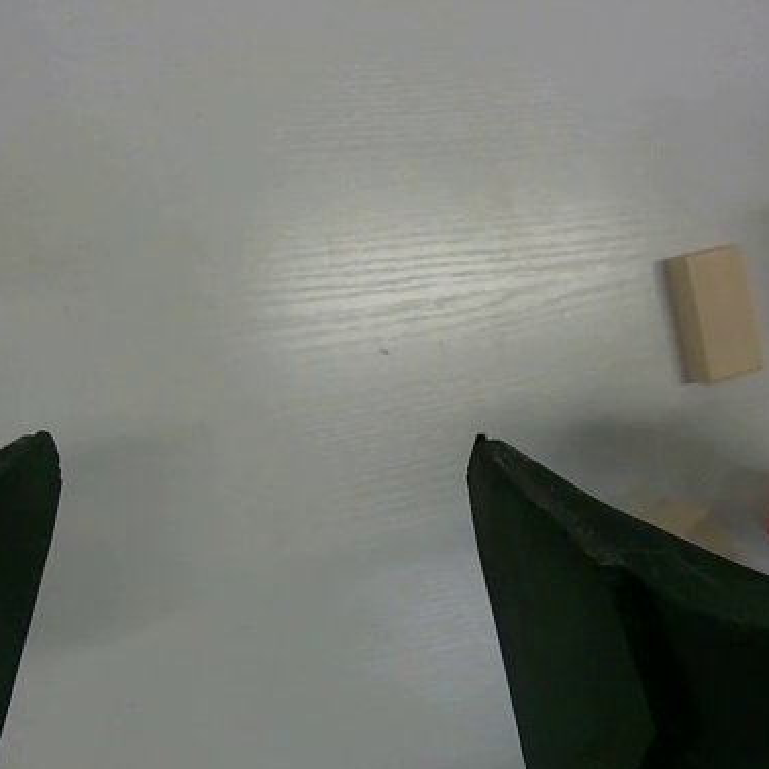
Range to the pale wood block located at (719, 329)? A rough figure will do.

about 36 cm

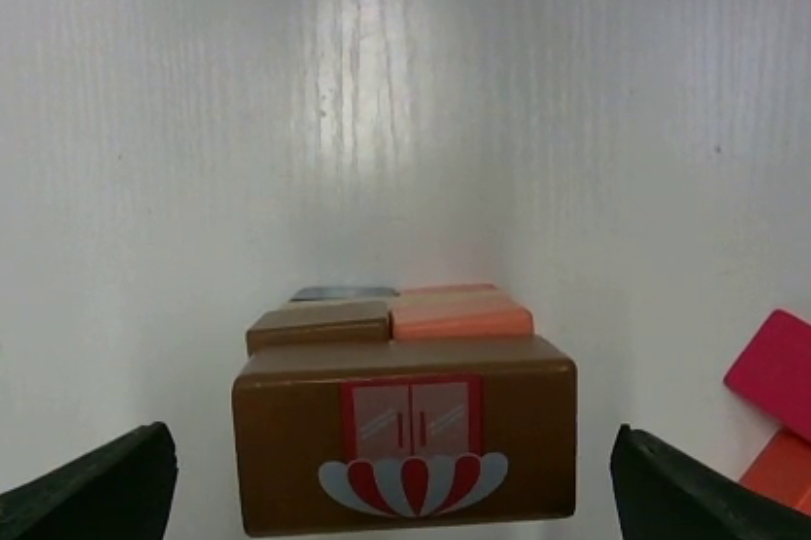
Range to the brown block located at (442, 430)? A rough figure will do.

about 13 cm

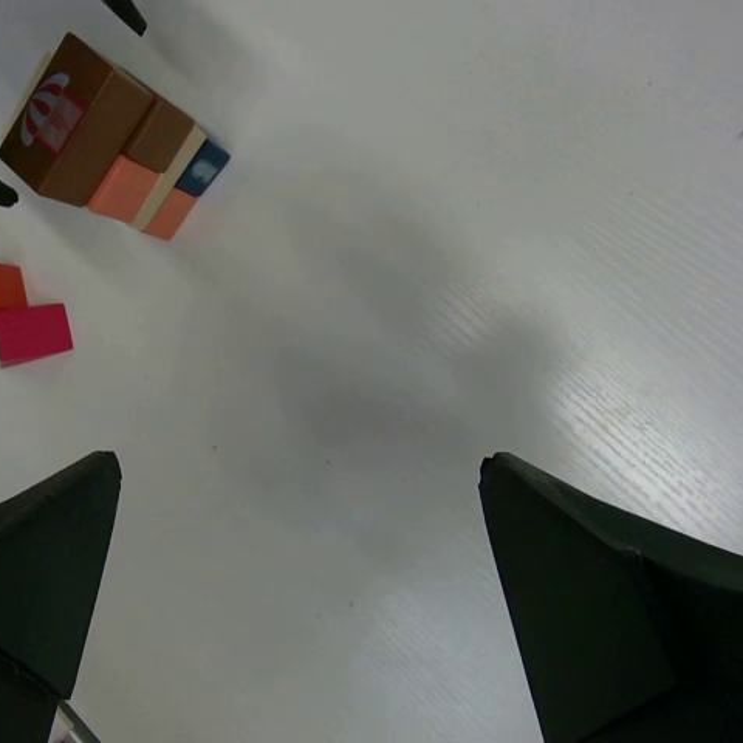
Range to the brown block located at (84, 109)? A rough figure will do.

about 24 cm

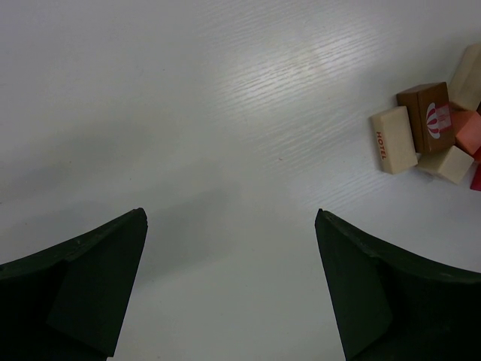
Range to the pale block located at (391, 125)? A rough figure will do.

about 27 cm

